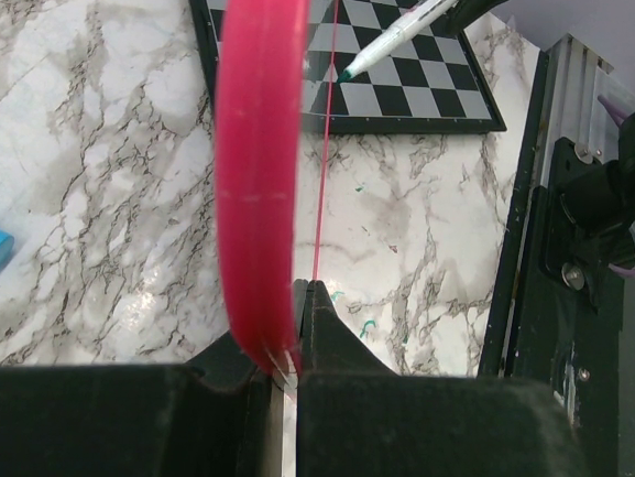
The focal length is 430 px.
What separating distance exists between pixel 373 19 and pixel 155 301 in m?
0.357

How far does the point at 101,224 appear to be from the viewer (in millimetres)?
289

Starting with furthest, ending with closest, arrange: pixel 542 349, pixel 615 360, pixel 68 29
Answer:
pixel 615 360 → pixel 542 349 → pixel 68 29

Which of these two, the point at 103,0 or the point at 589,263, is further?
the point at 589,263

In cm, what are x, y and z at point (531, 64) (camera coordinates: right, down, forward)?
(28.8, -23.5, 57.8)

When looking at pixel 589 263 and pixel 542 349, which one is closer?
pixel 542 349

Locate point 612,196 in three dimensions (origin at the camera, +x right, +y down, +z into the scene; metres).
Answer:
(0.292, -0.041, 0.424)

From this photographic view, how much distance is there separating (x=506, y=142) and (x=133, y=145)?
398mm

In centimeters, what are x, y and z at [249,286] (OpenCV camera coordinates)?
(-1.0, 0.7, 6.5)

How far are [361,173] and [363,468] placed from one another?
373 mm

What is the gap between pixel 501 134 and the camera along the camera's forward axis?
0.495 meters

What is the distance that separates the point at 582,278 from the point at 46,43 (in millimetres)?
533

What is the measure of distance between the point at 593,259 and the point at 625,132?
0.136 meters

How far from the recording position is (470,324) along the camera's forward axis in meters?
0.380

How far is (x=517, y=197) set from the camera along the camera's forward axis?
46.7cm

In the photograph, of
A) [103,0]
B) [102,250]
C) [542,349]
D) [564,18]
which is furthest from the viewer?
[564,18]

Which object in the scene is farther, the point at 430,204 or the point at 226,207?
the point at 430,204

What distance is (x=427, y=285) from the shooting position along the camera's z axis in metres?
0.377

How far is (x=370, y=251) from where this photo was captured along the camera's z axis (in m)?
0.366

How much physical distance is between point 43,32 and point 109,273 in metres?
0.198

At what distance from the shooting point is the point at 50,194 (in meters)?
0.283

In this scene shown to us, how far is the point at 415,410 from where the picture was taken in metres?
0.032

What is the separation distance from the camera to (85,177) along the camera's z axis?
0.970 ft
